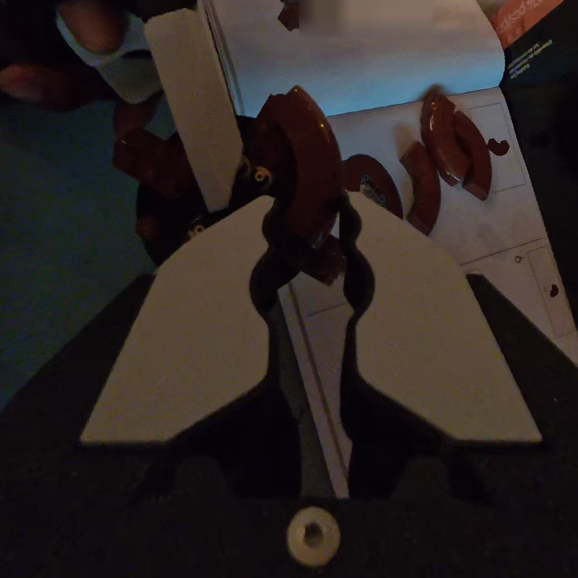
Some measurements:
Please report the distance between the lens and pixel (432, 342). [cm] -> 7.8
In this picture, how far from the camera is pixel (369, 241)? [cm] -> 10.2
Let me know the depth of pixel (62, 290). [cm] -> 20.2
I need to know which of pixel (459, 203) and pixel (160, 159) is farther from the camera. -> pixel (459, 203)
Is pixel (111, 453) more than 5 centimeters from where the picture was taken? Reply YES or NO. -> YES
